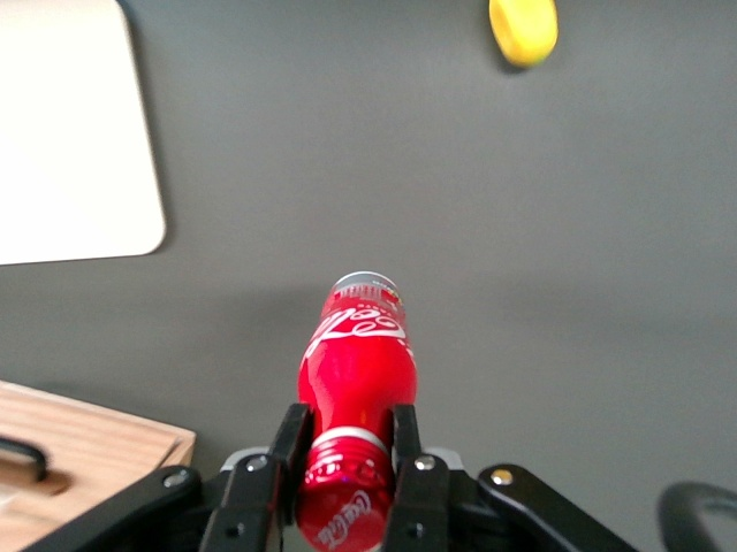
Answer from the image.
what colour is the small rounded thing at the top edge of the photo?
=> it's yellow.
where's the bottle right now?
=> it's between the two black fingers of the gripper.
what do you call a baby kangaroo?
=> a baby kangaroo is called a joey.
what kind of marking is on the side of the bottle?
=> it has curly white script lettering on it.
Tell me how far into the scene the spot at (326,254) sits, measured from the camera.
=> Approx. 0.457 meters
Is the bottle at (355,370) less than 0.2 meters away from where the picture was taken? Return a boolean.
=> True
For this image, determine the depth of the spot at (244,300).
=> Approx. 0.468 meters
